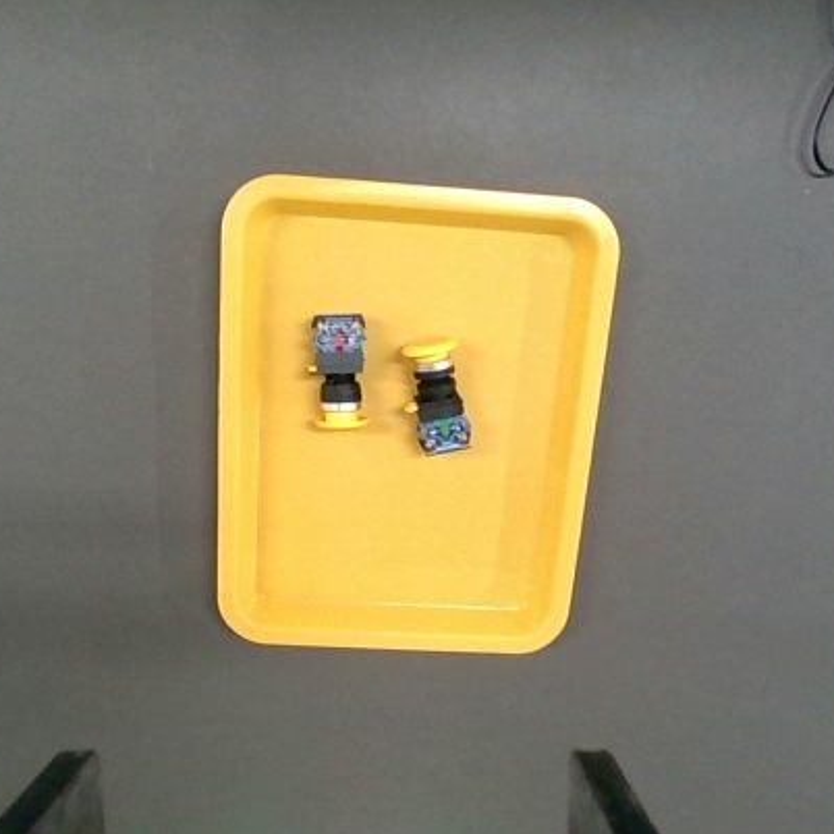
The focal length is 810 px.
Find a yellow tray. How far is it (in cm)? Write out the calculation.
Position in the image: (359, 540)
Endpoints: (404, 648), (422, 188)
Span in pixels = √((422 - 404)² + (648 - 188)²) = 460 px
Actual span ≈ 33.3 cm
Distance from the camera = focal length × actual span / span in pixels = 810 × 33.3 / 460 = 58.6 cm
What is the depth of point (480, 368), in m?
0.583
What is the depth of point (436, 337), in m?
0.575
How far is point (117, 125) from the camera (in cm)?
53.0
